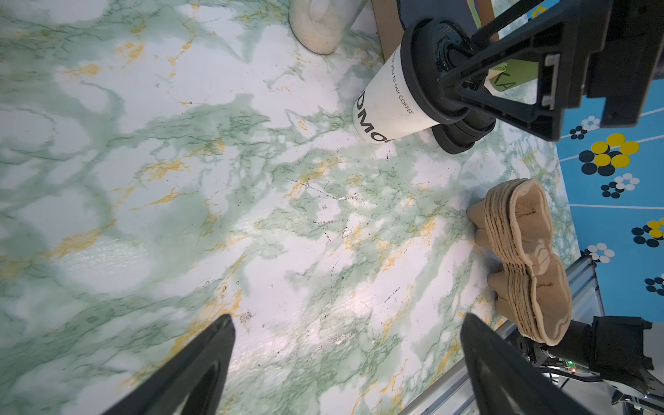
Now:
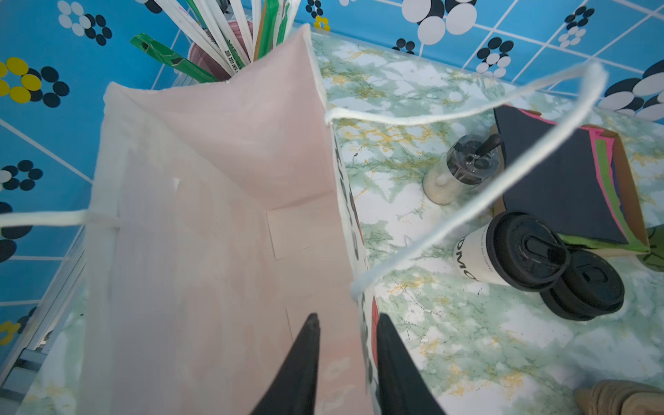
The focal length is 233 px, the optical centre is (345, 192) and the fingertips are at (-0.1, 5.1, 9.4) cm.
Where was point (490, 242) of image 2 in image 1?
[409, 65]
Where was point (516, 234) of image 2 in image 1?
[436, 46]
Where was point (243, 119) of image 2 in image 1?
out of view
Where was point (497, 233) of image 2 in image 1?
[415, 50]
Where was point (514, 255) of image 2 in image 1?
[440, 74]
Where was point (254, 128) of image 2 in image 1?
out of view
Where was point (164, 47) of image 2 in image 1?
out of view
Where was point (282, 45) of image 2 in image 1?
out of view
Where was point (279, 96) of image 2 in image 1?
out of view
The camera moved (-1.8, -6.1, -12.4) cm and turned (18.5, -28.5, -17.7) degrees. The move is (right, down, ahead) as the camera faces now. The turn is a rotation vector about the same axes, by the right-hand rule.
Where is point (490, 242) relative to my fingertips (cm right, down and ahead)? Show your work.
In image 1: (409, 65)
Lens distortion: small
Without the rotation = (409, 65) rotated by (-18.5, 28.5, 17.7) degrees = (586, 174)
Shift in x = 586 − 490 = 96 px
Pixels from centre = 586 − 345 = 241 px
Depth = (focal length × move right − pixels from centre × move ahead) ÷ shift = (233 × (-1.8) − 241 × (-12.4)) ÷ 96 = (-419.4 − (-2988.4)) ÷ 96 = 2569 ÷ 96 = 26.8 cm
Right of the camera ≈ 16.6 cm
Down from the camera ≈ 5.5 cm
Offset = (right, down, depth) − fingertips = (16.6, 5.5, 26.8) − (-0.1, 5.1, 9.4) = (16.7, 0.4, 17.4) cm
Is that point where the fingertips would close? no
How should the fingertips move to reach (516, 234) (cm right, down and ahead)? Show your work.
In image 1: (436, 46)
Lens distortion: small
Without the rotation = (436, 46) rotated by (-18.5, 28.5, 17.7) degrees = (637, 158)
Shift in x = 637 − 516 = 121 px
Pixels from centre = 637 − 345 = 292 px
Depth = (focal length × move right − pixels from centre × move ahead) ÷ shift = (233 × (-1.8) − 292 × (-12.4)) ÷ 121 = (-419.4 − (-3620.8)) ÷ 121 = 3201.4 ÷ 121 = 26.5 cm
Right of the camera ≈ 19.3 cm
Down from the camera ≈ 4.6 cm
Offset = (right, down, depth) − fingertips = (19.3, 4.6, 26.5) − (-0.1, 5.1, 9.4) = (19.4, -0.5, 17.1) cm
Is that point where the fingertips would close? no
